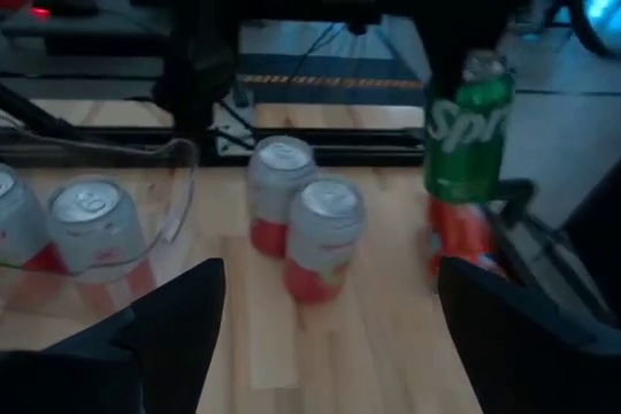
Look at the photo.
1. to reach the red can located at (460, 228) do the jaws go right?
Yep.
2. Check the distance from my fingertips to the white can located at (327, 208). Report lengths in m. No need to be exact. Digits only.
0.20
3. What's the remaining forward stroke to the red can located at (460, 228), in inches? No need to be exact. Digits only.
10
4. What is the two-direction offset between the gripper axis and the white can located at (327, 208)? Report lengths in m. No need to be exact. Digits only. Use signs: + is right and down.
[0.02, 0.05]
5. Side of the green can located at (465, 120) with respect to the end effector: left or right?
right
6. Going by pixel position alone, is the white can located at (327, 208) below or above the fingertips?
Above.
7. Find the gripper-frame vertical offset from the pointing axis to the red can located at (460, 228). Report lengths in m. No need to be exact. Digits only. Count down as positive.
0.10
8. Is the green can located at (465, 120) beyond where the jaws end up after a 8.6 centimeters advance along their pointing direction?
Yep.
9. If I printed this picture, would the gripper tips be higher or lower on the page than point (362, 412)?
Higher.
